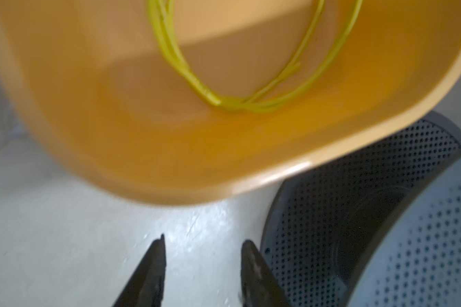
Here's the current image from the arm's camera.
* **jaw tip to the grey spool located at (449, 271) distance:** 4.2 inches
